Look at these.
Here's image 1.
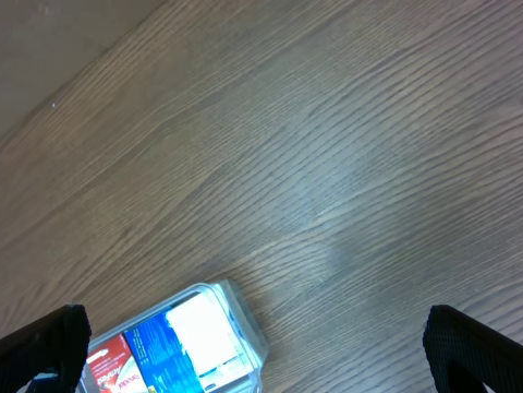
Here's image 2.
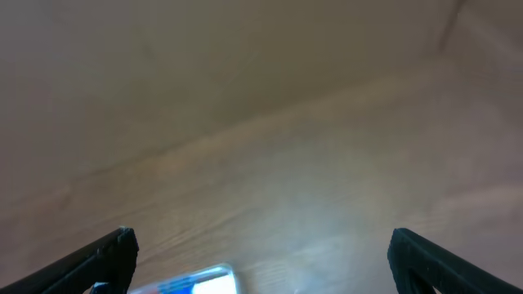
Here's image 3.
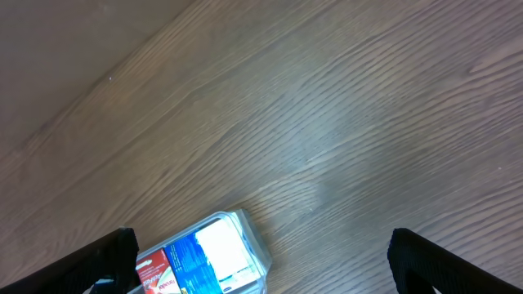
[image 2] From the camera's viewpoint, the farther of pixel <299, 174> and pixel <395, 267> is pixel <299, 174>.
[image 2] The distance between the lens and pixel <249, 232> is 583 millimeters.
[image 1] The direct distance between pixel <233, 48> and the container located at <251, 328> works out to 368 millimeters.
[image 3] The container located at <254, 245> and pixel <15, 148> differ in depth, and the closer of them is the container located at <254, 245>.
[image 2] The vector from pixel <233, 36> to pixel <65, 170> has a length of 601 millimeters.
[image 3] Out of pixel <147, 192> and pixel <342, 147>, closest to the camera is pixel <342, 147>.
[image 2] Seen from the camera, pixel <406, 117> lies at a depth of 630 millimeters.
